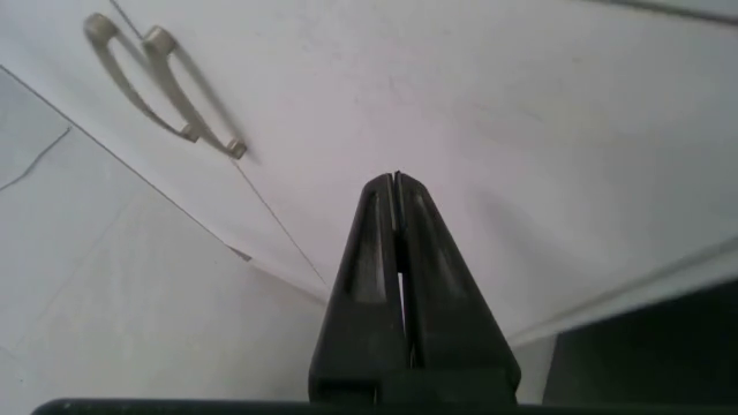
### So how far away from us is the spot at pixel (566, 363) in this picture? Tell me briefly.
Somewhere near 0.730 m.

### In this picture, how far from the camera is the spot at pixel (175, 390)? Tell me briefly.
Roughly 0.778 m.

